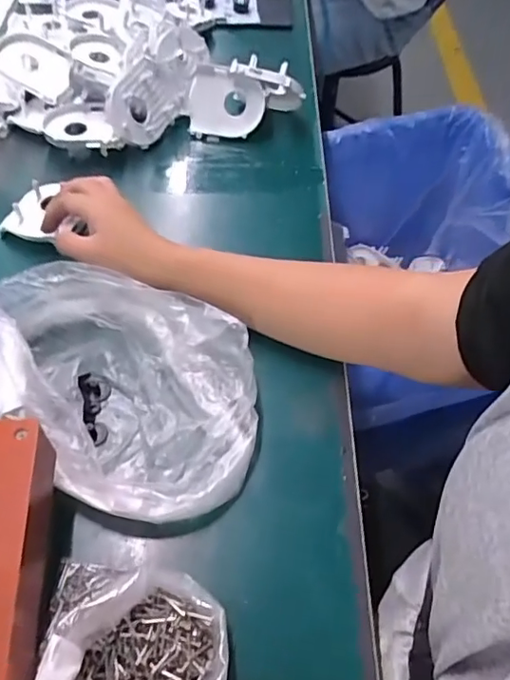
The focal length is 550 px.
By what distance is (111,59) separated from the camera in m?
0.623

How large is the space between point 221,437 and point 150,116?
364mm

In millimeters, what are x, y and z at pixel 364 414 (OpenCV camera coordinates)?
(152, 106, 767)

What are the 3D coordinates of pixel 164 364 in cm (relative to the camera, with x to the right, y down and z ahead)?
(-7.0, 2.0, 42.8)

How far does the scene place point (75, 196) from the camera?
1.544 feet

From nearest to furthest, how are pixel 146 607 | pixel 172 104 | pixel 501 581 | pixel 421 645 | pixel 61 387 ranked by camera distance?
pixel 501 581
pixel 146 607
pixel 421 645
pixel 61 387
pixel 172 104

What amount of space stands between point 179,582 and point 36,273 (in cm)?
24.6

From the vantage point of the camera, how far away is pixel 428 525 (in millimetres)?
551

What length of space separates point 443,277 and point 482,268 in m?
0.059

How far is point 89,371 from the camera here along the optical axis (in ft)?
1.412

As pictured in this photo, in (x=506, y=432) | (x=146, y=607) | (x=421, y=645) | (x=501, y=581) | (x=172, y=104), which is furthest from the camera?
(x=172, y=104)

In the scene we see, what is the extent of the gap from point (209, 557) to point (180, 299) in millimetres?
193

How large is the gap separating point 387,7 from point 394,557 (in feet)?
3.467

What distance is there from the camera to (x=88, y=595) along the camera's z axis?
31.5 cm

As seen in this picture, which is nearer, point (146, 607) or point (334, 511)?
point (146, 607)

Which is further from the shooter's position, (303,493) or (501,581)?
(303,493)

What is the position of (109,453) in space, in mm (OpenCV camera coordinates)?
(-106, 84, 394)

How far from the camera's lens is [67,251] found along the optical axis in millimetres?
468

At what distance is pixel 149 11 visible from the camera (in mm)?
650

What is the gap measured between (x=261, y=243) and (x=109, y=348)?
0.224 meters

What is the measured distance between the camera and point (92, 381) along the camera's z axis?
42.8 cm

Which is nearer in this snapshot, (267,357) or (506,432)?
(506,432)

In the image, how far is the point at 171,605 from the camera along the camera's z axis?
1.044 ft
